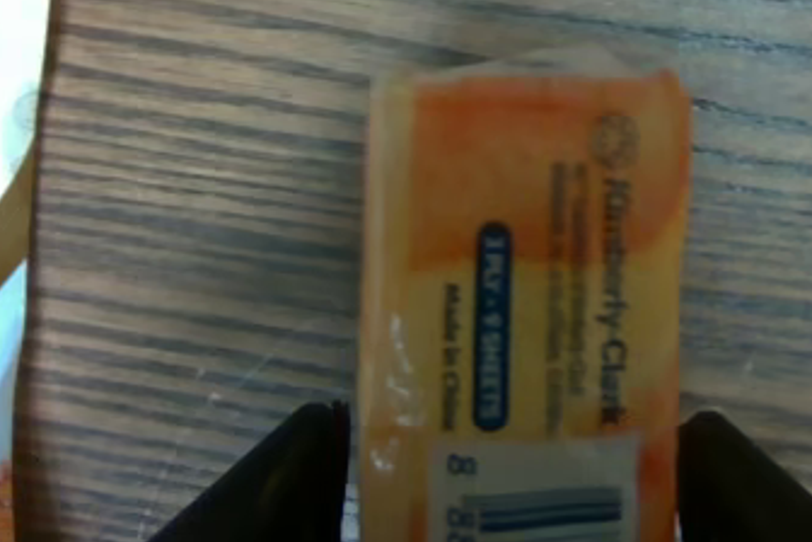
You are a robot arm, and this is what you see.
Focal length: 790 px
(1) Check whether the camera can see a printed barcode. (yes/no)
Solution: yes
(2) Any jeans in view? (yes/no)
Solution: no
